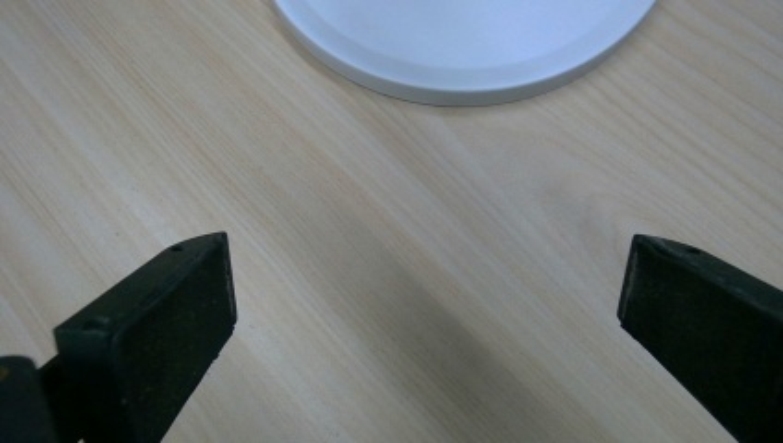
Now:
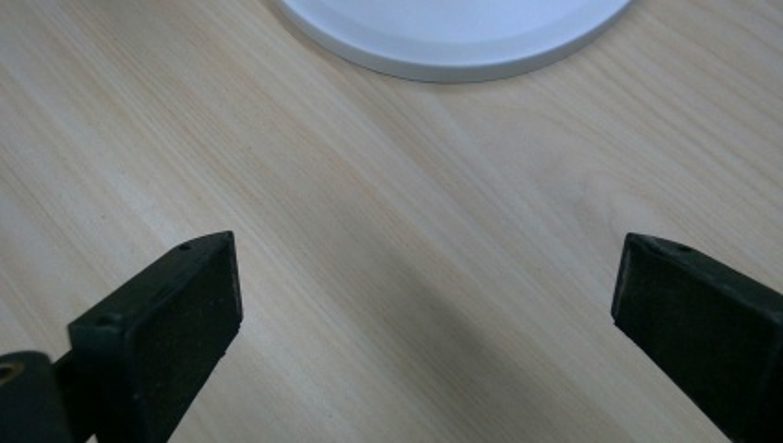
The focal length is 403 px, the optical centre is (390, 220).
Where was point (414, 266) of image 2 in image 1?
[421, 286]
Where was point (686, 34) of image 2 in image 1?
[686, 61]
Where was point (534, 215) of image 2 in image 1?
[540, 236]
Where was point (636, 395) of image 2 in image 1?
[641, 418]
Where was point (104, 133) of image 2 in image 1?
[119, 152]
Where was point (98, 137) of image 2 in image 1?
[114, 155]
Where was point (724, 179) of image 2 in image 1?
[726, 203]
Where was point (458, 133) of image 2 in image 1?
[465, 156]
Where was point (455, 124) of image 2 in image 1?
[462, 146]
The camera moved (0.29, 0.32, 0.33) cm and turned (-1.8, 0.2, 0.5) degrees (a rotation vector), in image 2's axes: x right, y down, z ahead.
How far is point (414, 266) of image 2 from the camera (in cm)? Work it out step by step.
In image 1: (421, 286)
Lens distortion: small
With the camera's turn undone = (421, 286) rotated by (1.8, -0.2, -0.5) degrees = (420, 273)
Disparity in y = 273 − 266 = 7 px, too small to triangulate
Estimated depth ≈ 16.4 cm
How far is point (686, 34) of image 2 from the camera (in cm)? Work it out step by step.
In image 1: (686, 61)
Lens distortion: small
With the camera's turn undone = (686, 61) rotated by (1.8, -0.2, -0.5) degrees = (686, 44)
Disparity in y = 44 − 34 = 10 px
Pixels from centre = 44 − 220 = -176 px
Depth = (focal length × move down − pixels from centre × move ahead) ÷ disparity = (403 × 0.32 − (-176) × 0.33) ÷ 10 = (128.96 − (-58.08)) ÷ 10 = 187.04 ÷ 10 = 18.7 cm
